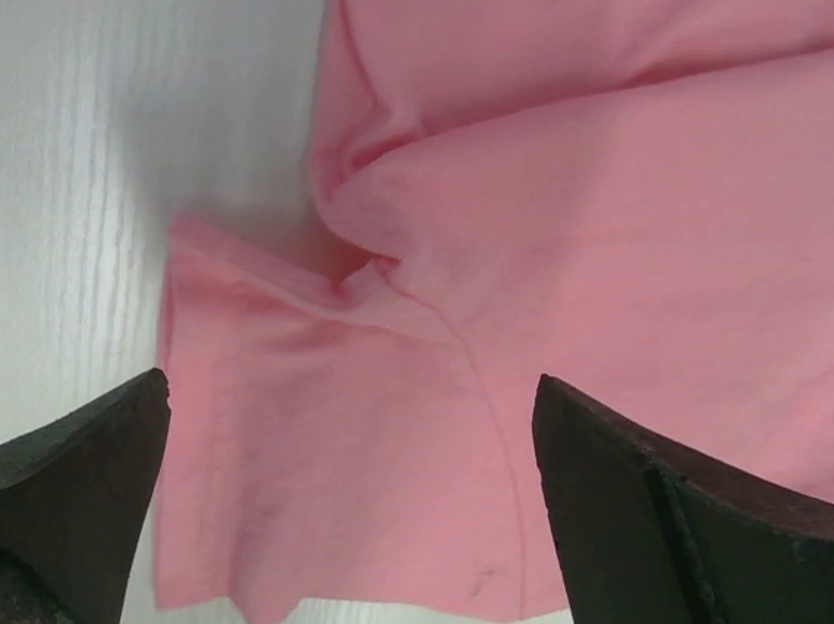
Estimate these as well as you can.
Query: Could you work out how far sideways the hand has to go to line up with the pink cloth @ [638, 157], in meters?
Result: right by 0.100 m
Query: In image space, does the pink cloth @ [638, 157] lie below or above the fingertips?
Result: above
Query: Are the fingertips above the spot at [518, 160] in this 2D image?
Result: no
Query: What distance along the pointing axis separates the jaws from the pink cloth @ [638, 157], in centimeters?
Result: ~10.0 cm
